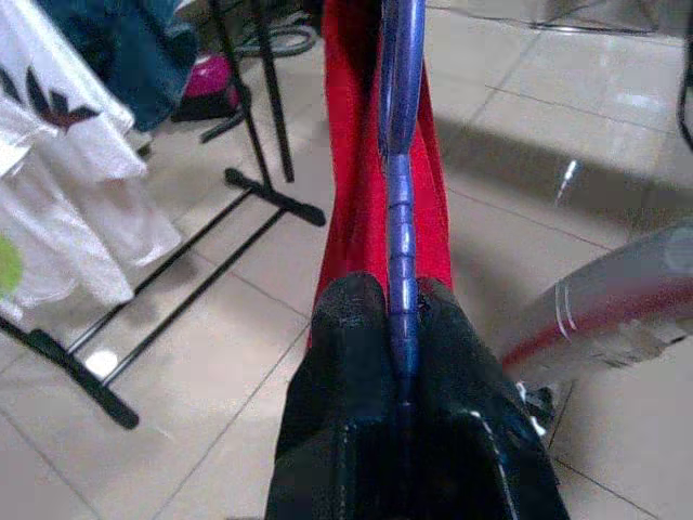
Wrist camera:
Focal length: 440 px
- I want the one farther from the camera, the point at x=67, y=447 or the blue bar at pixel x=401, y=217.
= point at x=67, y=447
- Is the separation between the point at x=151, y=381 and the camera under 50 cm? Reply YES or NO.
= NO.
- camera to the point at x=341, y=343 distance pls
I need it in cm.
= 6.8
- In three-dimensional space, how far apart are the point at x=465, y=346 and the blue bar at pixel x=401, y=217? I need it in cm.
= 2.6
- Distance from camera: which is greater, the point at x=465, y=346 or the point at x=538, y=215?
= point at x=538, y=215
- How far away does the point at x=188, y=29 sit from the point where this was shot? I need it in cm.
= 65.2
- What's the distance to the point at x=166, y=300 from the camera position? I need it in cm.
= 106.5
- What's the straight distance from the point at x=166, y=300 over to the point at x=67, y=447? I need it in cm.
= 35.5
